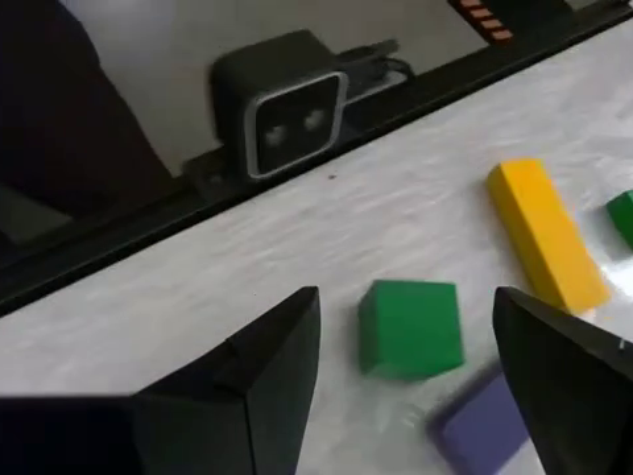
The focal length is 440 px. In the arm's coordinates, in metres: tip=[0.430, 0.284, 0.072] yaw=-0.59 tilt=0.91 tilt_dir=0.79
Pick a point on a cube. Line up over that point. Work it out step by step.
Cube: pixel (410, 327)
Spot straight below the gripper: (358, 366)
Offset right in the image ≈ 0.014 m
Offset up in the image ≈ 0.009 m
Image right, in the arm's axes = (cos(yaw), sin(yaw)) = (cos(-0.59), sin(-0.59)) = (0.831, -0.556)
Image up, in the arm's axes = (-sin(yaw), cos(yaw)) = (0.556, 0.831)
Move = offset right × image right + offset up × image up = 0.014 × (0.831, -0.556) + 0.009 × (0.556, 0.831) = (0.017, 0.000) m
Target = tip + move = (0.430, 0.284) + (0.017, 0.000) = (0.447, 0.284) m
Length of the move = √(0.017² + 0.000²) = 0.017 m
Lined up already (within 0.02 m)? 0.017 < 0.02, so yes
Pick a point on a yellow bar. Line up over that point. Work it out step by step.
Yellow bar: pixel (546, 238)
Spot straight below the gripper: (358, 366)
Offset right in the image ≈ 0.082 m
Offset up in the image ≈ 0.059 m
Image right, in the arm's axes = (cos(yaw), sin(yaw)) = (cos(-0.59), sin(-0.59)) = (0.831, -0.556)
Image up, in the arm's axes = (-sin(yaw), cos(yaw)) = (0.556, 0.831)
Move = offset right × image right + offset up × image up = 0.082 × (0.831, -0.556) + 0.059 × (0.556, 0.831) = (0.101, 0.003) m
Target = tip + move = (0.430, 0.284) + (0.101, 0.003) = (0.531, 0.287) m
Length of the move = √(0.101² + 0.003²) = 0.101 m
Lined up already (within 0.02 m)? 0.101 ≥ 0.02, so no
